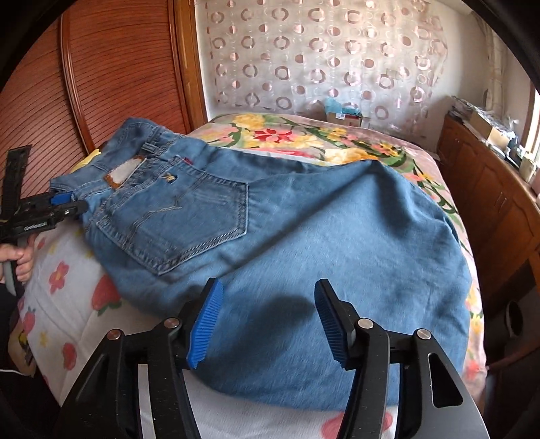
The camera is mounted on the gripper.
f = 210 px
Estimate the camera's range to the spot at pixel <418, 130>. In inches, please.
About 53.2 in.
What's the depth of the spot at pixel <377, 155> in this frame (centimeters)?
About 88.0 cm.
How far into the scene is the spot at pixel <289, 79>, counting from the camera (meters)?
About 1.493 m.
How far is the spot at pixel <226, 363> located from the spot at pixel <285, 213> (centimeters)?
About 13.3 cm.
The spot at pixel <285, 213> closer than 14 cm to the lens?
No.
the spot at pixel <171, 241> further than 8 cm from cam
Yes.
